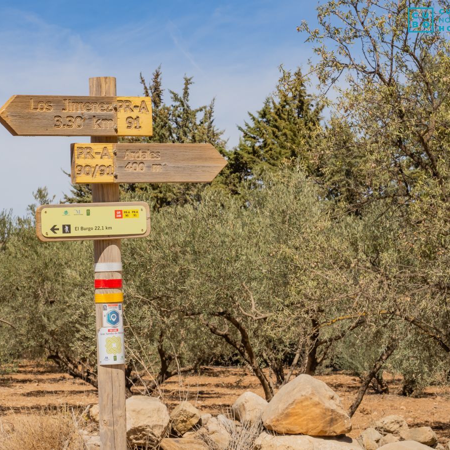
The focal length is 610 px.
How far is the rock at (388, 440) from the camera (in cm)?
998.4
